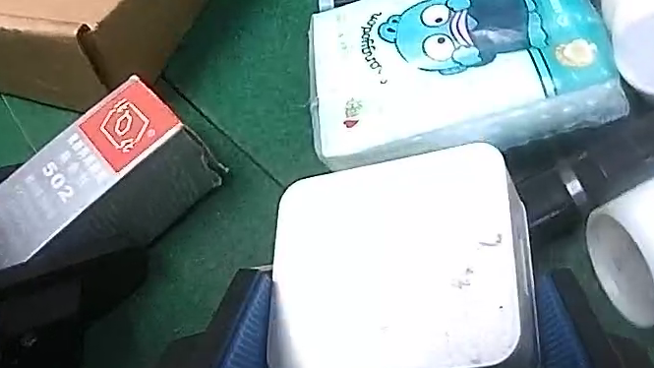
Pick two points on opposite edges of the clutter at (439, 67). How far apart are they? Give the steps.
Real size ≈ 7.0 cm
Edge pixels: (313, 98), (604, 28)
Apparent size = √((604 − 313)² + (98 − 28)²) = 299 px
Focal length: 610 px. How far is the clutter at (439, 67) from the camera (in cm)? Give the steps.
Distance = focal length × real size / apparent size = 610 × 7.0 / 299 = 14.3 cm
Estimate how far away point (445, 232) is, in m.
0.110
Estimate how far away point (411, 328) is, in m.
0.102
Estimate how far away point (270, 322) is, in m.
0.110
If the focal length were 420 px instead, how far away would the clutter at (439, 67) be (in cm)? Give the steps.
Distance = focal length × real size / apparent size = 420 × 7.0 / 299 = 9.8 cm
